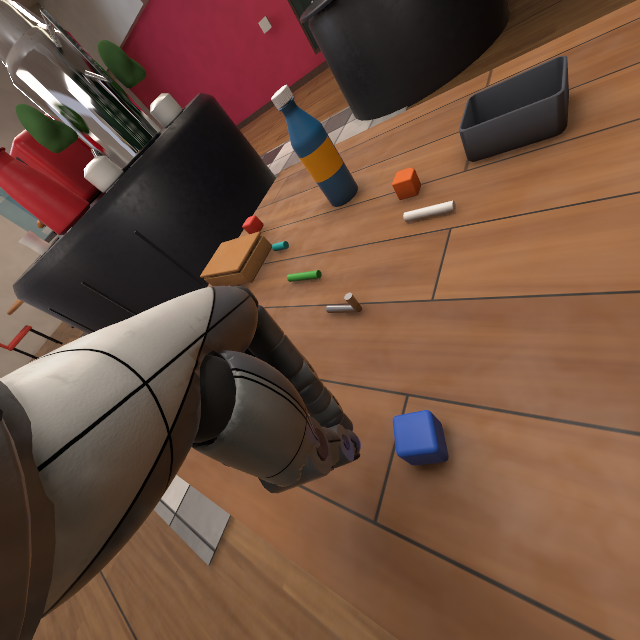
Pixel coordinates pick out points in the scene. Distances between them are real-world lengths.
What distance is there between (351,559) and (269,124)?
20.510 ft

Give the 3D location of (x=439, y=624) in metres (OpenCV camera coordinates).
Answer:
(0.069, 0.175, 0.178)

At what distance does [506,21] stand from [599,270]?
10.685 feet

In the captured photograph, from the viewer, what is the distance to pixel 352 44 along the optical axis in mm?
2306

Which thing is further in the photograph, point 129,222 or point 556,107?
point 129,222

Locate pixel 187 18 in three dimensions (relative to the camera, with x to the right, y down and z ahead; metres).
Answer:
(-2.281, -5.189, 5.317)

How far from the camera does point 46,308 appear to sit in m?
2.413

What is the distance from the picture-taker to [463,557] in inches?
7.40

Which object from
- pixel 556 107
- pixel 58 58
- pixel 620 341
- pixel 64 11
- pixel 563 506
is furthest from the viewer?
pixel 64 11

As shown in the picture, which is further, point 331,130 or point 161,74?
point 161,74

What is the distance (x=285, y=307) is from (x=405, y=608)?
340 millimetres

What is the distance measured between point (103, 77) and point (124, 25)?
5.949 meters

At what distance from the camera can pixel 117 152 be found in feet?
6.728

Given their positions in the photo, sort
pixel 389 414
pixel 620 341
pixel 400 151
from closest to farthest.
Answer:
pixel 620 341 < pixel 389 414 < pixel 400 151

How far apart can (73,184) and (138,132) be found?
69.5 cm

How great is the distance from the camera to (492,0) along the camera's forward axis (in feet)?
7.065

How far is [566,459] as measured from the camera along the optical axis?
0.611 ft

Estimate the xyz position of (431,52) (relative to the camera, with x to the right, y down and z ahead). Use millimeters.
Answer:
(801, -1922, 2219)

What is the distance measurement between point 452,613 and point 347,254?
0.368 m

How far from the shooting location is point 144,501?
0.191ft

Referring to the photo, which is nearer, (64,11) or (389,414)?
(389,414)

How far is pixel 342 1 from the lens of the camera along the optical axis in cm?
211.4

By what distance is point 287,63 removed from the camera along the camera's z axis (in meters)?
5.350
